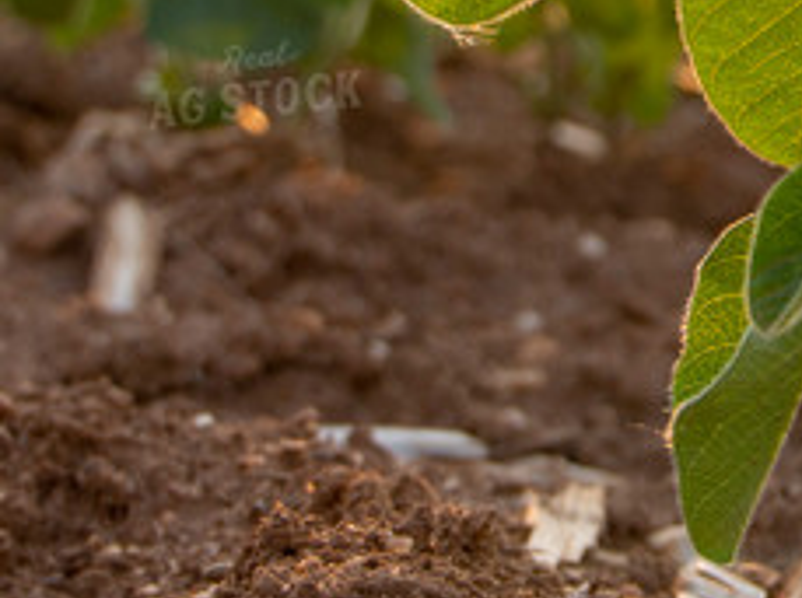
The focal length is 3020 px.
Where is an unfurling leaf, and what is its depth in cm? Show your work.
Position in the image: (733, 396)
Edges: (716, 557), (751, 218)
Apparent size = sqrt((751 - 716)^2 + (557 - 218)^2) = 341 px
True size ≈ 4.4 cm
Depth = focal length * true size / apparent size = 3020 * 4.4 / 341 = 39.0 cm
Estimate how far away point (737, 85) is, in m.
0.399
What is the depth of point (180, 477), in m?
0.519
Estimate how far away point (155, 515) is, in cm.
50.7
